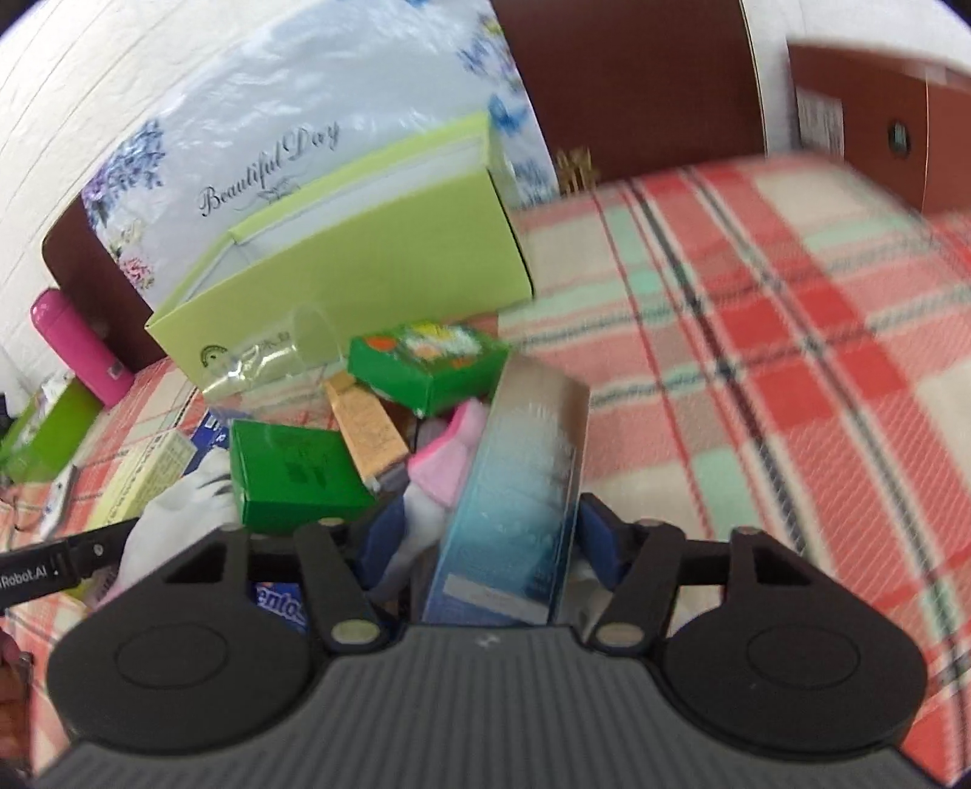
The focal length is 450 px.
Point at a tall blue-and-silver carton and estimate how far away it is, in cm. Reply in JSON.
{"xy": [522, 486], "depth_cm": 12.2}
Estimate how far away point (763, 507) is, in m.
0.141
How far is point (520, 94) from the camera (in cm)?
30.7
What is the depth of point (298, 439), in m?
0.195
